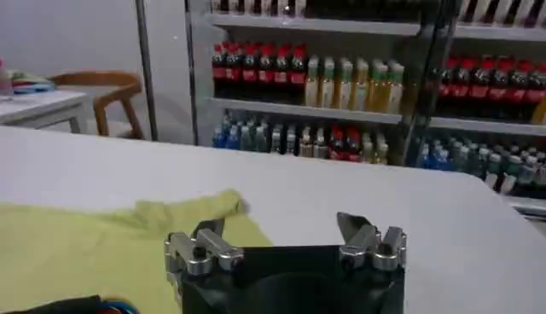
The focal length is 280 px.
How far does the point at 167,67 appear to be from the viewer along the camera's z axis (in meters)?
1.901

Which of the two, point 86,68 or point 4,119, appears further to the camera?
point 86,68

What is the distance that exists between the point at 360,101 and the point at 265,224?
99.3cm

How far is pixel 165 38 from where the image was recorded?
182.8 cm

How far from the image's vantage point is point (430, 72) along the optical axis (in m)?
1.067

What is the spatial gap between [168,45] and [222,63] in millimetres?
798

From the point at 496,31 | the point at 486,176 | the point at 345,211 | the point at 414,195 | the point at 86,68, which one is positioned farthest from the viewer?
the point at 86,68

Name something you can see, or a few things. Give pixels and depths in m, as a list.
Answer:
- shirt [111, 243]: 0.337 m

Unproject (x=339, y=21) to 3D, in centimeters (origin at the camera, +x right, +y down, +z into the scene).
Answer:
(24.9, -55.7, 111.3)

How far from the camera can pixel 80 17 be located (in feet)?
6.179

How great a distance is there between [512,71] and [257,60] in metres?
1.048

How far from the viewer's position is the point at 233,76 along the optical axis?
127.9 centimetres

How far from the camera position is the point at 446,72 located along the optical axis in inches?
45.44

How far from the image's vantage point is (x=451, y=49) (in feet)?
4.323

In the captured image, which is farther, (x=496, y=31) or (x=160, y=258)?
(x=496, y=31)

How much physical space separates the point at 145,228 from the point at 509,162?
1481 mm

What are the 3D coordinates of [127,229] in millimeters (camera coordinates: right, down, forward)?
(-191, 87, 361)

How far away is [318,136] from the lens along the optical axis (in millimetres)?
1363
